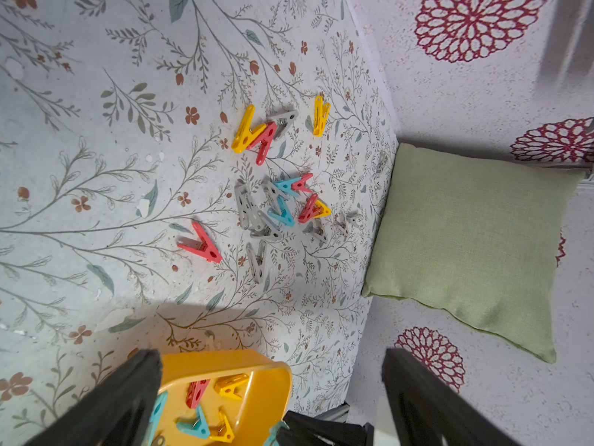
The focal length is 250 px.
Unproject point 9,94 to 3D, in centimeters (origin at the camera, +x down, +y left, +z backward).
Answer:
(-7.8, 18.6, -14.5)

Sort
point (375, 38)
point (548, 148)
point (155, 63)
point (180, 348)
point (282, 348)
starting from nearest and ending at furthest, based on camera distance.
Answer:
point (155, 63) → point (180, 348) → point (282, 348) → point (375, 38) → point (548, 148)

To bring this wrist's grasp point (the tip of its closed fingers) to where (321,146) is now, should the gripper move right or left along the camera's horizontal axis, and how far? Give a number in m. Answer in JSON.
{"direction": "right", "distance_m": 0.048}

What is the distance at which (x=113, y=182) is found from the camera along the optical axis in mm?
198

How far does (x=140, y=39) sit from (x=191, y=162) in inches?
4.06

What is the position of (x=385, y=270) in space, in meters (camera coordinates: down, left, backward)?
(0.116, -0.227, -0.670)

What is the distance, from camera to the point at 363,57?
503 millimetres

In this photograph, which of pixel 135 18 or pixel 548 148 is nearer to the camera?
pixel 135 18

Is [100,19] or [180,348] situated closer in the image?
[100,19]

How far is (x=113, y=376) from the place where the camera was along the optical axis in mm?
72

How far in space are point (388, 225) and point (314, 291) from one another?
311mm

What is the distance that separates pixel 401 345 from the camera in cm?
76.5

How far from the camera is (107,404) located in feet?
0.20

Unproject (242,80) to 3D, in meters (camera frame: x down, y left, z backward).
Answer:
(-0.156, 0.065, -0.287)

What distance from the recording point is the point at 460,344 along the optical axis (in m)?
0.71

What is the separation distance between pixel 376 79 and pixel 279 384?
0.59m

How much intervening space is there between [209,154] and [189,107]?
47mm

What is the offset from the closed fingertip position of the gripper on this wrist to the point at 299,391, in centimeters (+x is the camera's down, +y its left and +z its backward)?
(27.2, -0.9, -41.4)

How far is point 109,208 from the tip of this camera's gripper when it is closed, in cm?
19.4

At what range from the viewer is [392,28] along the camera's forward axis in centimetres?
47.7

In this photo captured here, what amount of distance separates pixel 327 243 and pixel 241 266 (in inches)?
8.85

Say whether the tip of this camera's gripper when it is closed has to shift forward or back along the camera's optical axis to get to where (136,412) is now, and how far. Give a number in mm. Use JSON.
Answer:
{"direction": "back", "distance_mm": 19}

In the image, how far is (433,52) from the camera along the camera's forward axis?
1.655 ft

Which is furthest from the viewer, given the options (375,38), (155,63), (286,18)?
(375,38)

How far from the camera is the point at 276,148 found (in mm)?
349

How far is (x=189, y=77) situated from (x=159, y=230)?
14.5 cm

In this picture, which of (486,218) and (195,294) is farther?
(486,218)
